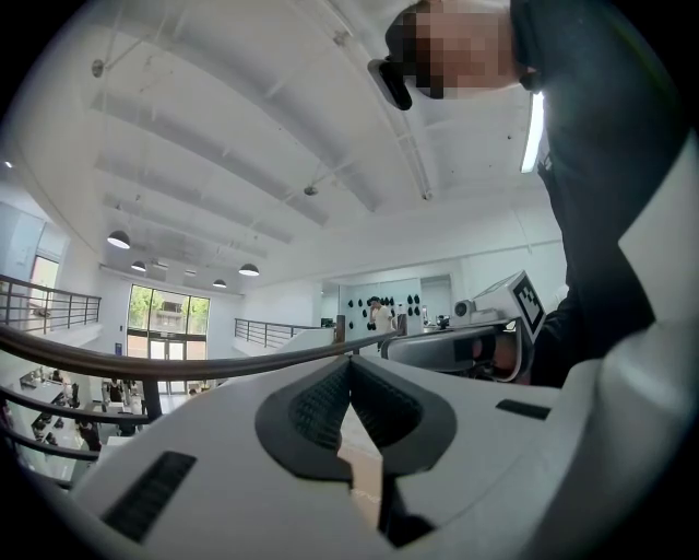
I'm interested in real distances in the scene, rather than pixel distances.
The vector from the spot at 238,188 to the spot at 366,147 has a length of 2.72 m.
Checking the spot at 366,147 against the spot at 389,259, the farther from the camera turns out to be the spot at 389,259.
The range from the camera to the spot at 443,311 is 5.96 m.
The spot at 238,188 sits 2.91 m from the camera.
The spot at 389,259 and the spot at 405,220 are 0.89 m apart.
